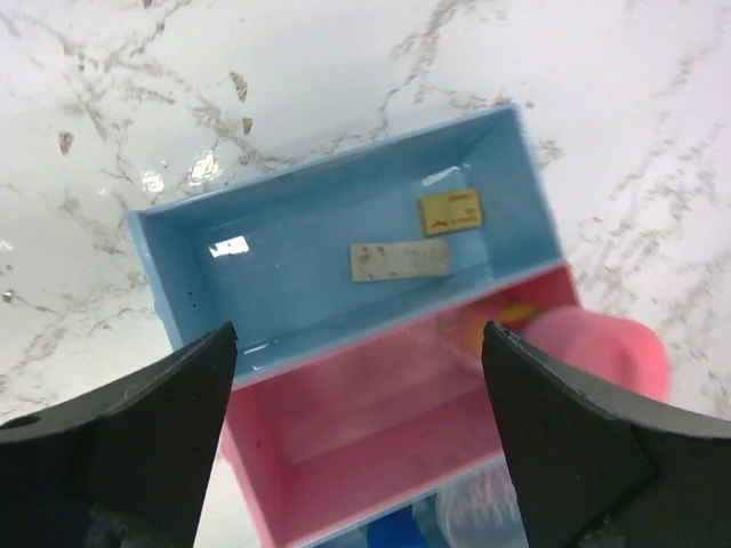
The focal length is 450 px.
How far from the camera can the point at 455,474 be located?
197mm

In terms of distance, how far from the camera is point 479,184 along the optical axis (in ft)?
0.805

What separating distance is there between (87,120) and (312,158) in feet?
0.377

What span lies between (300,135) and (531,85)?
0.474 ft

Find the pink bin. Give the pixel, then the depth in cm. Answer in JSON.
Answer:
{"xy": [377, 424], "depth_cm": 26.2}

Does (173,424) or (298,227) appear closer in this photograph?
(173,424)

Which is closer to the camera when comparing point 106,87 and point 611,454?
point 611,454

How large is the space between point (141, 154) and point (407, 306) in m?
0.158

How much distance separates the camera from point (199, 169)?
236mm

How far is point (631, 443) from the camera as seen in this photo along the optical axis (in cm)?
6.6

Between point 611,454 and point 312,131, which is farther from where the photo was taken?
point 312,131

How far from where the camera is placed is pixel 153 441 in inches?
3.59

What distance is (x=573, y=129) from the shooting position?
0.277 meters

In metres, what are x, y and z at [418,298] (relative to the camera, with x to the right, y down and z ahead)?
(0.028, 0.012, 0.230)

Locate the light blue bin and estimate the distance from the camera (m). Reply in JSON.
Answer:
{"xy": [287, 287], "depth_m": 0.247}

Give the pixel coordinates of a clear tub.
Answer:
(474, 515)

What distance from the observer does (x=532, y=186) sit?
19.5 cm

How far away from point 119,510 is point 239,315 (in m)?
0.167

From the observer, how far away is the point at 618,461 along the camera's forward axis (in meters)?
0.070

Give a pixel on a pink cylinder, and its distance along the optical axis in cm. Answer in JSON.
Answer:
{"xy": [594, 348], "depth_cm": 14.2}

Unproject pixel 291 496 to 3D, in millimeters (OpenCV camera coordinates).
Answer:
(-36, 111, 223)

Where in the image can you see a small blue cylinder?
(400, 534)
